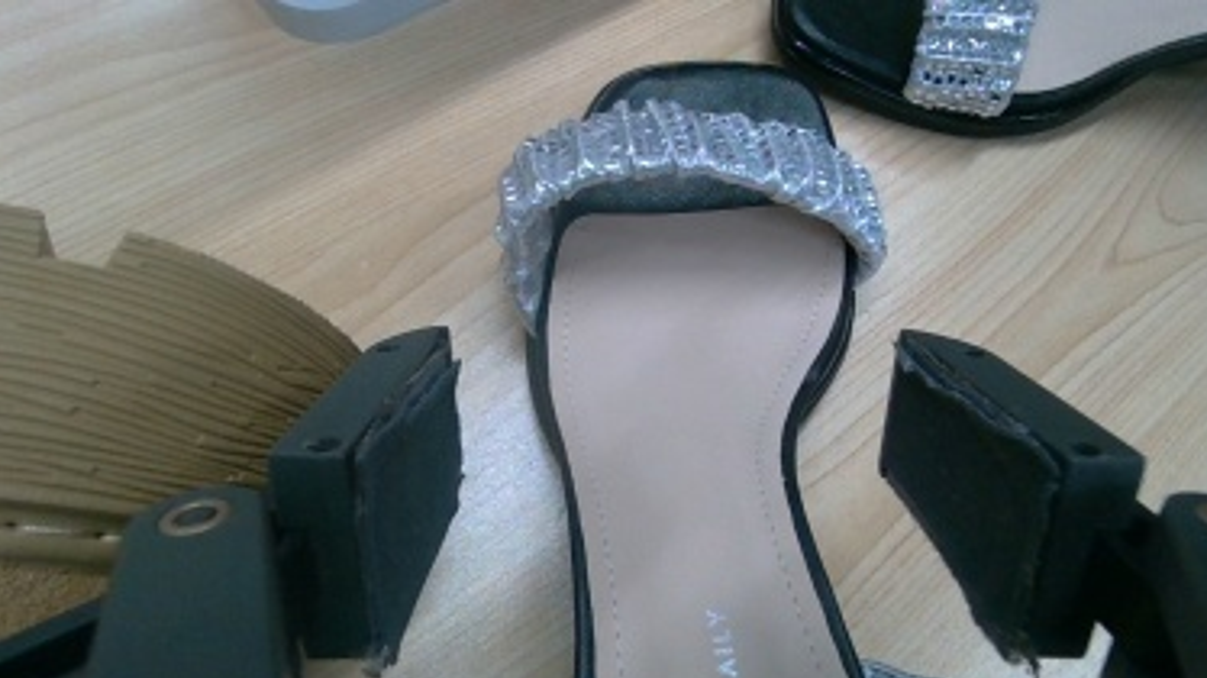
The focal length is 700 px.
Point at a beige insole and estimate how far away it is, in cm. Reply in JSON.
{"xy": [692, 298], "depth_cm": 17.8}
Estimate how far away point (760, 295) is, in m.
0.180
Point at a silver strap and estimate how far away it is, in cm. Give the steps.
Pixel: (973, 33)
Opposite edges: (921, 39), (1021, 64)
Size in the image = √((1021 - 921)² + (64 - 39)²) = 103 px
Physical size ≈ 2.9 cm
Distance = focal length · physical size / size in the image = 700 · 2.9 / 103 = 19.7 cm
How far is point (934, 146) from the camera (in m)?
0.225
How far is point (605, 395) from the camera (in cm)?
16.1
